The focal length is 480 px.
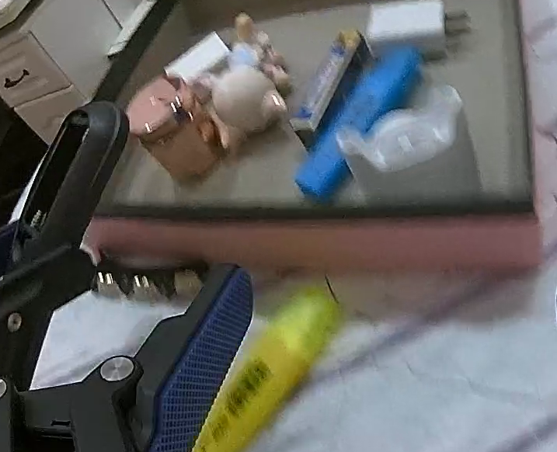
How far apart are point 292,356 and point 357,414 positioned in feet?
0.123

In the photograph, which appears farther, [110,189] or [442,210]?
[110,189]

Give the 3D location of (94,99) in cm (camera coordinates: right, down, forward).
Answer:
(-13.6, -8.3, 31.9)

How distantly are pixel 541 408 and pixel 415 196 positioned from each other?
101mm

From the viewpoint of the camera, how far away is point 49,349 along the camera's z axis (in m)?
0.292

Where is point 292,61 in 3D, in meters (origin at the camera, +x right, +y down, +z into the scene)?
(0.007, -0.115, 0.326)

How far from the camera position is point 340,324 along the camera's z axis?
0.217 meters

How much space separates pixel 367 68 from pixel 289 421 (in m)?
0.210

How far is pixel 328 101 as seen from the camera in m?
0.262

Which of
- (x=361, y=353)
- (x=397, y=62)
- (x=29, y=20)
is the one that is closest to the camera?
(x=361, y=353)

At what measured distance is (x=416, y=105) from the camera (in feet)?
0.843

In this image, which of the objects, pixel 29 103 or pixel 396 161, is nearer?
pixel 396 161

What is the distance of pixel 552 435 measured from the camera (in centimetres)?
15.0

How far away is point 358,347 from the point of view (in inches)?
8.19

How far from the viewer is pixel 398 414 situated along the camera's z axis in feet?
0.606

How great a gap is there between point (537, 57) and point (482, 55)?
35mm

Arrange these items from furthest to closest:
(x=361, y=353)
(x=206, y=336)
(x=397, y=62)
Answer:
1. (x=397, y=62)
2. (x=361, y=353)
3. (x=206, y=336)

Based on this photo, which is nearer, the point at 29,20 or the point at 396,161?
the point at 396,161

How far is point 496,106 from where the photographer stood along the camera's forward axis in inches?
9.16

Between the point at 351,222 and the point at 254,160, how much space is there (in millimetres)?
121

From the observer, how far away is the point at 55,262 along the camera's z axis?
0.157m

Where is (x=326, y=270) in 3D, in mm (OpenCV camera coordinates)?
(22, 21, 229)

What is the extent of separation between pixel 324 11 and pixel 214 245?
0.213 meters
